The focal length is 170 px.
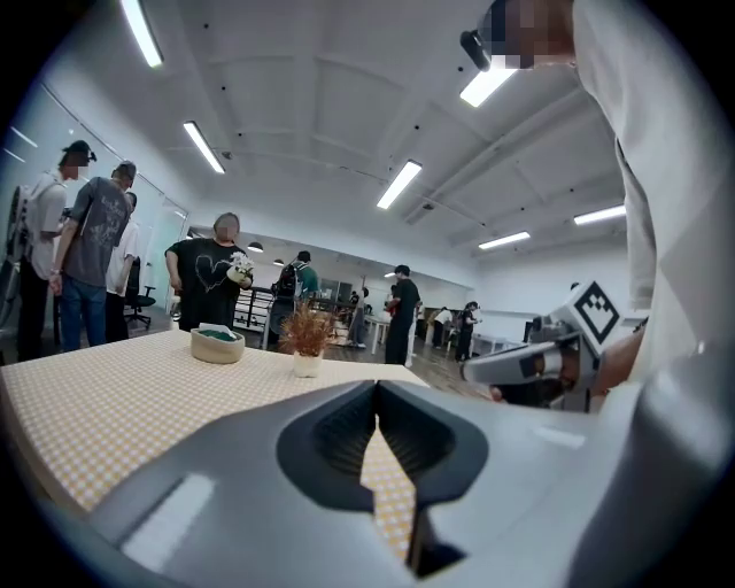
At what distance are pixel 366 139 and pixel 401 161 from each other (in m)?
0.70

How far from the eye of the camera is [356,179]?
10.557ft

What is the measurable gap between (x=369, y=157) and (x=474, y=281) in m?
4.40

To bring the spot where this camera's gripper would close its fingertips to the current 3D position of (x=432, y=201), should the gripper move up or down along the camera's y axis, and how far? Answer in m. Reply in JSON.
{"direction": "up", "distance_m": 1.592}

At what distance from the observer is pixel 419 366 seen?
10.433 ft

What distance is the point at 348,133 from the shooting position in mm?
2176

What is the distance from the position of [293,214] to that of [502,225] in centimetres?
479.2

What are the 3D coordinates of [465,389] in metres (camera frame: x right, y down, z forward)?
(1.476, 1.503, 2.301)

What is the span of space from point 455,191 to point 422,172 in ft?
2.28

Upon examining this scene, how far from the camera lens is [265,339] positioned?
234.2 centimetres

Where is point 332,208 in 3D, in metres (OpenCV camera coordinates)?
(-0.869, -1.938, 3.654)

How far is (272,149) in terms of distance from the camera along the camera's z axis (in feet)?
8.26

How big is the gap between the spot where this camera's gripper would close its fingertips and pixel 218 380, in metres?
0.55

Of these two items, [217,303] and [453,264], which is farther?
[453,264]

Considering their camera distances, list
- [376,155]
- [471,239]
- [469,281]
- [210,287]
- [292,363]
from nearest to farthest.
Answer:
[292,363] < [210,287] < [376,155] < [471,239] < [469,281]

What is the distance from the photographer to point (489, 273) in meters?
4.68

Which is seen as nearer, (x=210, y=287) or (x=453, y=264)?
(x=210, y=287)

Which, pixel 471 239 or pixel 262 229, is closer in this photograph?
pixel 262 229

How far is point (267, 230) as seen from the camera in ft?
10.77

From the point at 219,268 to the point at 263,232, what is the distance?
278.4cm

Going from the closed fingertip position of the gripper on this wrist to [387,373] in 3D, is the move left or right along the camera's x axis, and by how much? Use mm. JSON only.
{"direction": "right", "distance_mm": 70}

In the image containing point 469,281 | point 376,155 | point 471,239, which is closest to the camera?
point 376,155

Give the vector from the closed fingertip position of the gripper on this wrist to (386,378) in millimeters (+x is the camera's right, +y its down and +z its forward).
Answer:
(60, 314, 594)

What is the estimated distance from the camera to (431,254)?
4358 mm

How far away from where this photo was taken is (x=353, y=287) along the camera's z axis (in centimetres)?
545.9

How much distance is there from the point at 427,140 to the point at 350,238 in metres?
2.42

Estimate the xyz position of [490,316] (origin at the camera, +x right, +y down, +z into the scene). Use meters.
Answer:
(3.514, 0.668, 4.466)
